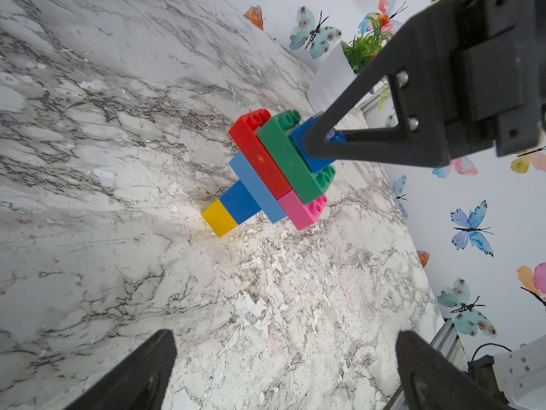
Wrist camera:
which direction should the robot hand go, and how much, to face the red block @ <271, 170> straight on
Report lengths in inches. Digits only. Use signs: + is left and up.
(0.3, 1.3)

Distance from the jaw tips to the red block @ <271, 170> along the approach axis? Report lengths in inches. Digits only.
4.1

